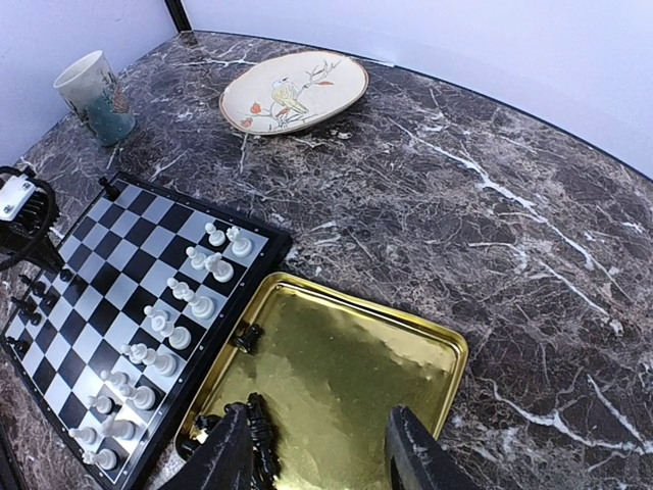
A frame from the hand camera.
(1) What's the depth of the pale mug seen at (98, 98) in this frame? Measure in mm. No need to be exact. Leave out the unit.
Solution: 418
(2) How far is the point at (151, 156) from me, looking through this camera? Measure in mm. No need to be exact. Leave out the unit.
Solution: 445
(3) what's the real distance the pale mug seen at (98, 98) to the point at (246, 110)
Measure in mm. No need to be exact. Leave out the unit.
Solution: 234
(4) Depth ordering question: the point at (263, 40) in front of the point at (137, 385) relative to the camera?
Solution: Nope
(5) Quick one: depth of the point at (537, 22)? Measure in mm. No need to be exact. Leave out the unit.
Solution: 295
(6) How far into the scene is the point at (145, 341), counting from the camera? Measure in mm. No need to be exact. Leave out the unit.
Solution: 272
